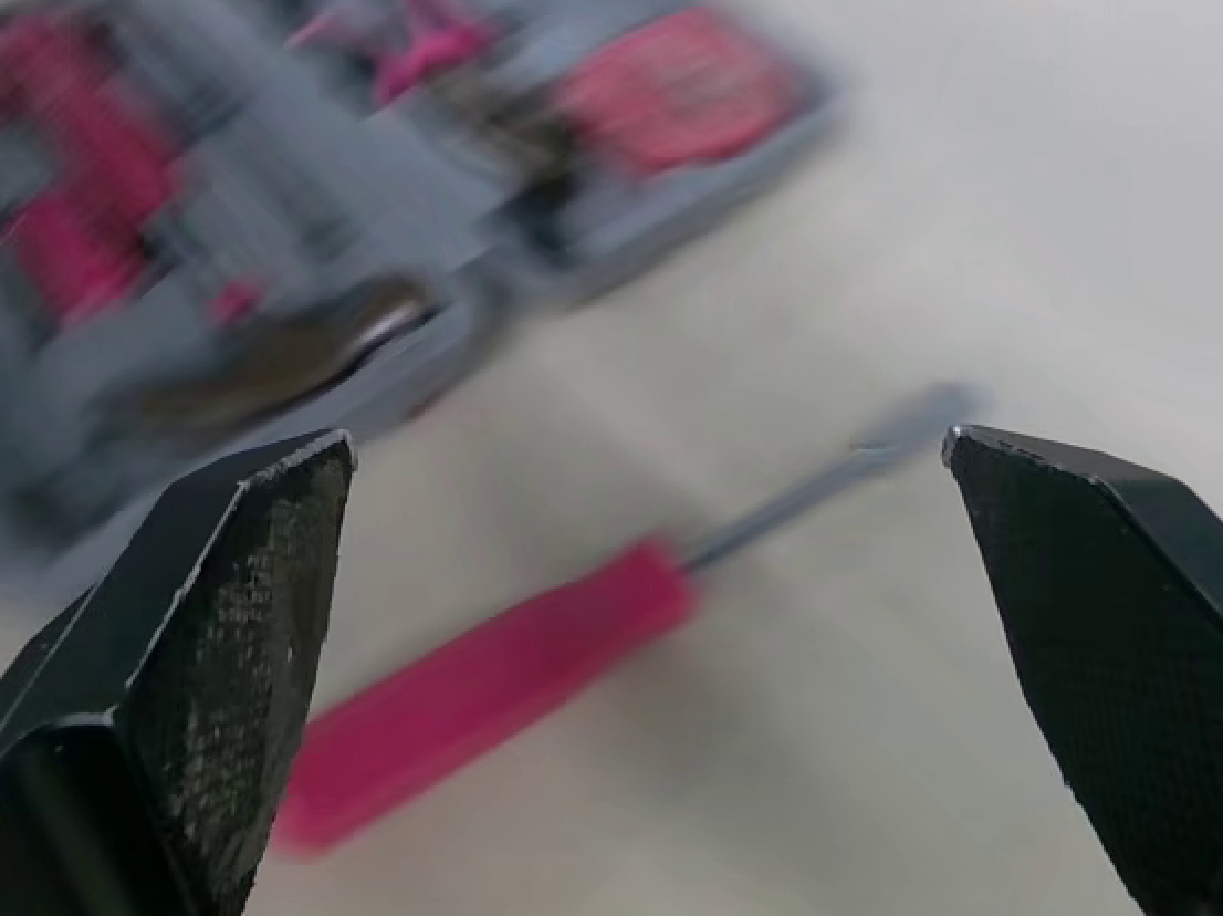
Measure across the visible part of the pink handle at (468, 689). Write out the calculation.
Actual size ≈ 2.1 cm
Edge pixels: (443, 646), (501, 743)
Size in pixels = √((501 - 443)² + (743 - 646)²) = 113 px
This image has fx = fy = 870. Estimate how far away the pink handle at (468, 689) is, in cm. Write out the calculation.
Depth = focal length × actual size / size in pixels = 870 × 2.1 / 113 = 16.2 cm
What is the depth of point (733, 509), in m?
0.193
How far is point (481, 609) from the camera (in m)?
0.182
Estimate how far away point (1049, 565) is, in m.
0.081
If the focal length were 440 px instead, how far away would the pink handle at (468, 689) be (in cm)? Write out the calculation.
Depth = focal length × actual size / size in pixels = 440 × 2.1 / 113 = 8.2 cm
